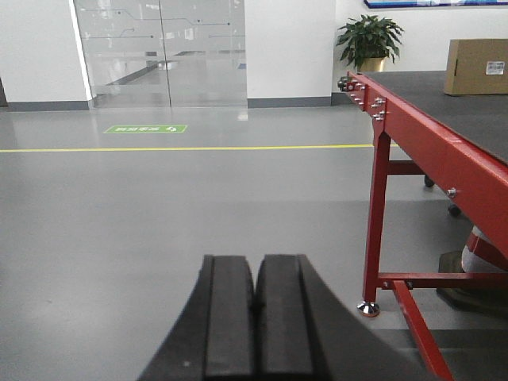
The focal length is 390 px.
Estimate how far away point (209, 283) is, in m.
0.104
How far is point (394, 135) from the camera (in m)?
1.075
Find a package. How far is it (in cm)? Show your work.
Pixel: (477, 69)
Opposite edges: (476, 39), (476, 94)
Size in the image = 94 - 39 = 55 px
Real size ≈ 15.4 cm
Depth = focal length × real size / size in the image = 390 × 15.4 / 55 = 109.2 cm
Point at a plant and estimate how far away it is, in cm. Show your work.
Pixel: (371, 37)
Opposite edges: (370, 16), (370, 57)
Size in the image = 57 - 16 = 41 px
Real size ≈ 41.8 cm
Depth = focal length × real size / size in the image = 390 × 41.8 / 41 = 397.6 cm
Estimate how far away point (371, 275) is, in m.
1.334
